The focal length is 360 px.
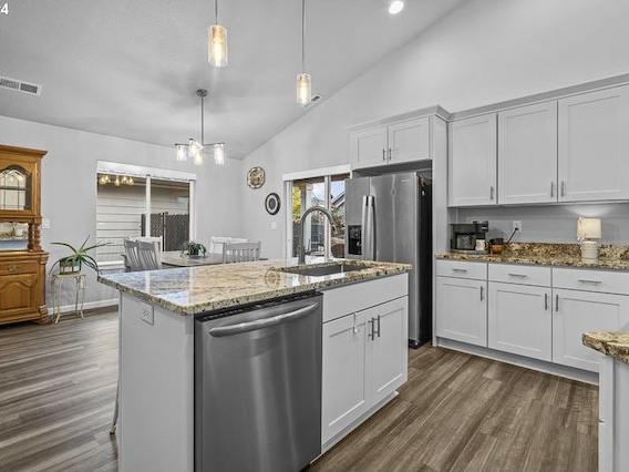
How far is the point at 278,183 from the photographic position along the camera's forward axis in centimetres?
591

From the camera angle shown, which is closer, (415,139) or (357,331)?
(357,331)

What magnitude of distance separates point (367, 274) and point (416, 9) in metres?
3.32

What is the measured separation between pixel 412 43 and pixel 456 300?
3.06 m

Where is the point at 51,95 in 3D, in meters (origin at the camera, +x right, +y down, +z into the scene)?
(-2.89, -1.54, 3.91)

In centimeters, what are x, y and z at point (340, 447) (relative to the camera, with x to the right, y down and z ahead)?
(14, 112, 191)

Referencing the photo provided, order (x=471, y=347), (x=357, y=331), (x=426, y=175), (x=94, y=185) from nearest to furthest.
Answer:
(x=357, y=331)
(x=471, y=347)
(x=426, y=175)
(x=94, y=185)

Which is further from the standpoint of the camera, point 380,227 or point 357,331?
point 380,227

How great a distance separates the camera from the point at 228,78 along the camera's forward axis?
4.23 metres

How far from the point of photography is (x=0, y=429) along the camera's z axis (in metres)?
2.02

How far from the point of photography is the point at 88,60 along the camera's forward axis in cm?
349

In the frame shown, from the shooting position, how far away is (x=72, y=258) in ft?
14.4

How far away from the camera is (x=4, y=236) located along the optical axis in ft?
13.3

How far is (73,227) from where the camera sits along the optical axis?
15.3 feet

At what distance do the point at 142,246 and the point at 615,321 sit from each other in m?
3.68

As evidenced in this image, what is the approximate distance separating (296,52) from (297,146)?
5.44ft

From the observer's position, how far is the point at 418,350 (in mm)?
3412

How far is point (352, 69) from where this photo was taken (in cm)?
464

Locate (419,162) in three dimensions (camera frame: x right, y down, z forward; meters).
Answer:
(1.07, -0.76, 3.69)

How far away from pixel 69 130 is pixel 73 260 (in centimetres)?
170

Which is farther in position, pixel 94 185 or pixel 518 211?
pixel 94 185

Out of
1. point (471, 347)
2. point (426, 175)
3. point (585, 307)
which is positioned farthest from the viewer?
point (426, 175)

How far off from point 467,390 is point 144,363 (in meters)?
2.19
